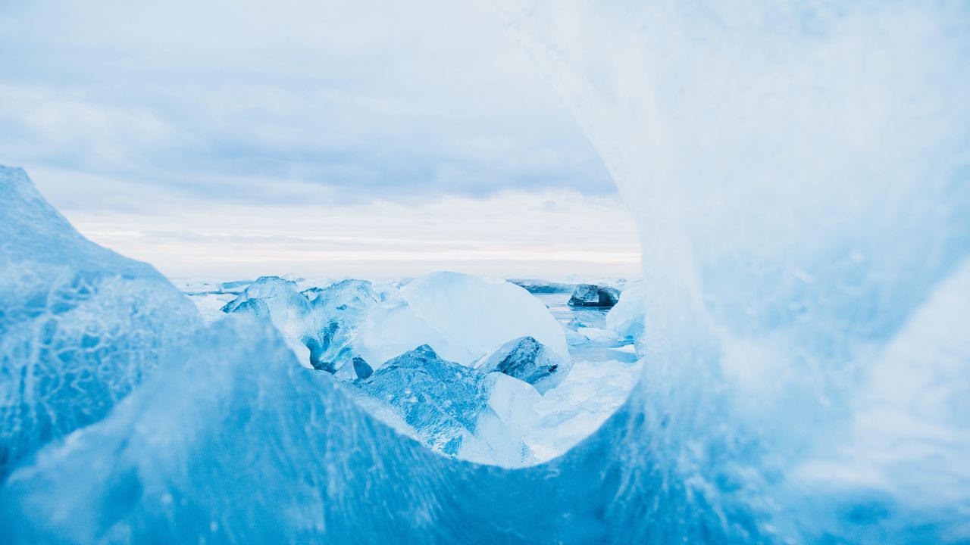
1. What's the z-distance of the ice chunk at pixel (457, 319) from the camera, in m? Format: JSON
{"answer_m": 2.68}
